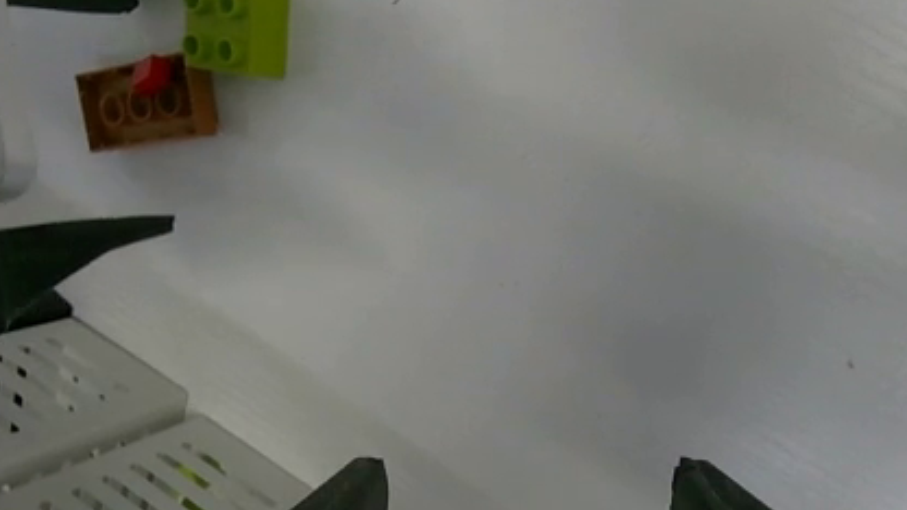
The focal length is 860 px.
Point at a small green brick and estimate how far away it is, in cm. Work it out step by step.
Pixel: (234, 20)
Opposite edges: (187, 21), (286, 33)
Span in pixels = √((286 - 187)² + (33 - 21)²) = 100 px
Physical span ≈ 3.5 cm
Depth = focal length · physical span / span in pixels = 860 · 3.5 / 100 = 30.1 cm
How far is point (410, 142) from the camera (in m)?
0.30
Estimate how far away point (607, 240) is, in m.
0.28
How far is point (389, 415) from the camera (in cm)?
33.3
